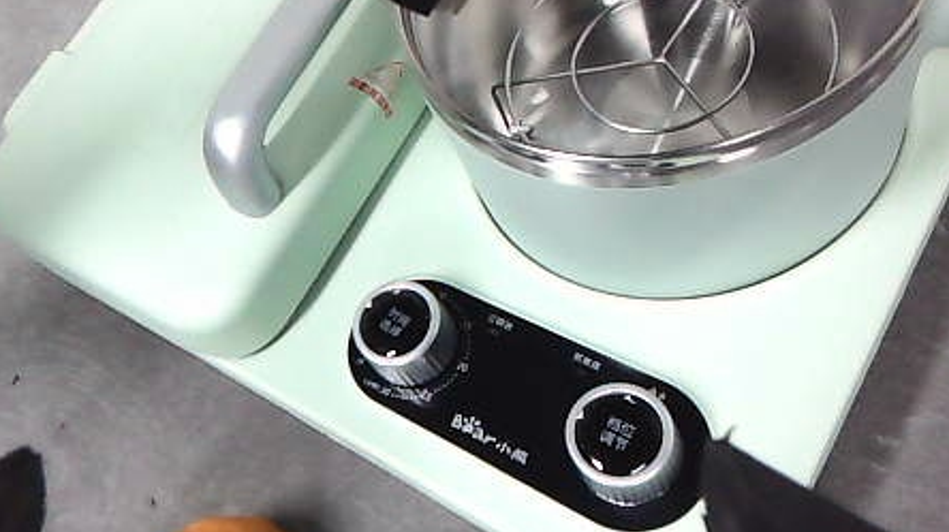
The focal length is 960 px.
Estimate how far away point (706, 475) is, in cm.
12.1
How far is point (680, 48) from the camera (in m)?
0.30
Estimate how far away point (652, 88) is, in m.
0.30
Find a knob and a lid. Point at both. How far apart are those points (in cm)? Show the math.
Knob: at (623, 441), depth: about 29.3 cm
Lid: at (590, 75), depth: about 31.0 cm
Difference across the image: about 11.4 cm
Depth difference = 31.0 - 29.3 = 1.7 cm
Total distance = sqrt(difference across the image^2 + depth difference^2) = sqrt(11.4^2 + 1.7^2) = 11.5 cm
